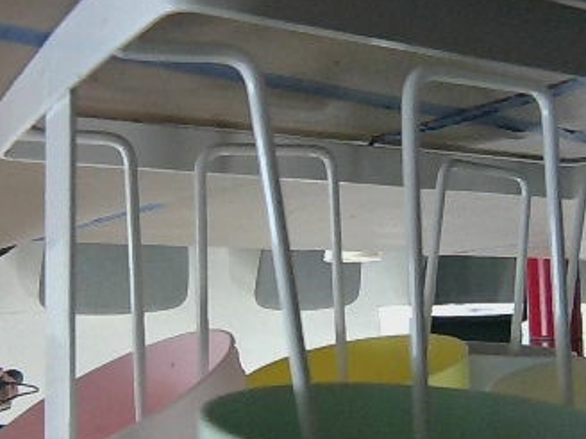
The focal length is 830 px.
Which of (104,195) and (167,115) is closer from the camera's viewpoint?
(167,115)

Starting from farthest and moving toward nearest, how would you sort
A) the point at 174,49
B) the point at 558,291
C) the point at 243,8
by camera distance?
the point at 558,291 → the point at 174,49 → the point at 243,8

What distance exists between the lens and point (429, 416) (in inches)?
6.54

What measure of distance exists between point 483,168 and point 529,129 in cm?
2.0

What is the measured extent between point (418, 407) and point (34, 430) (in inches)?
5.16

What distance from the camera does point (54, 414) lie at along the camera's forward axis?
0.17 m

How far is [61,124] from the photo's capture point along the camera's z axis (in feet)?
0.57

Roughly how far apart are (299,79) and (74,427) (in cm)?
10.1

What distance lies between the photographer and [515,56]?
0.497ft

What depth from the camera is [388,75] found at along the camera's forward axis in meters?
0.21

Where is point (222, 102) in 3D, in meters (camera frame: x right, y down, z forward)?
(-0.019, -0.032, 0.232)

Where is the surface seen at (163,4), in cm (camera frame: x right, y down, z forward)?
(-1.9, -3.1, 12.2)

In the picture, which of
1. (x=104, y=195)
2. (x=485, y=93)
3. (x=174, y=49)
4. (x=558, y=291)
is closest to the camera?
(x=174, y=49)

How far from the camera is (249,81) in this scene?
0.15 meters

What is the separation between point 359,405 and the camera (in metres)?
0.17

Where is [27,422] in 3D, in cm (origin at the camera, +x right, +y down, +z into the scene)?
(-7.9, 6.0, 24.9)

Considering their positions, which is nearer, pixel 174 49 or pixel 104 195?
pixel 174 49

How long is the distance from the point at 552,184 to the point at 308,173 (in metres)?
0.10

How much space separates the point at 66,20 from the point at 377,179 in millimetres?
148

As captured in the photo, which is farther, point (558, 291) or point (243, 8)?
point (558, 291)

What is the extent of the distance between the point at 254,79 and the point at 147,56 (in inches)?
0.79

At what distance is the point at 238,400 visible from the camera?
16.1 cm

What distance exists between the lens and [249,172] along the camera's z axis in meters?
0.27
